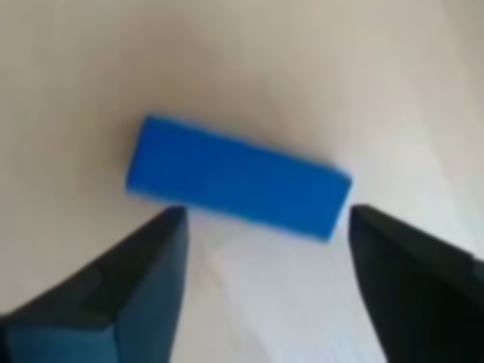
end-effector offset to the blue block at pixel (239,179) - left by 1 centimeter, up by 0 centimeters, forward by 3 centimeters
